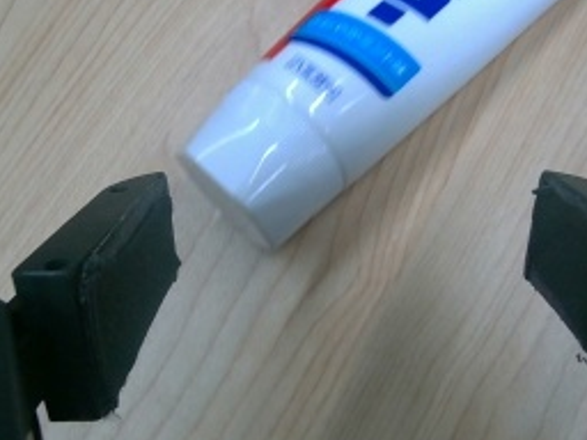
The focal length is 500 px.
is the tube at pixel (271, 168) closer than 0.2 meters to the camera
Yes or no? yes
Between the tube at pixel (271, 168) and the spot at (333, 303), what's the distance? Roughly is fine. about 0.04 meters
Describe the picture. A white tube with blue and red markings lies on a light wood-grain surface, with dark gripper fingers at the left and right edges.
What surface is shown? A light wood-grain surface.
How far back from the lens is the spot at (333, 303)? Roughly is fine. about 0.14 meters
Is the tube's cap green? No, the tube's cap is white.
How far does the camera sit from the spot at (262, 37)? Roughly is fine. about 0.17 meters
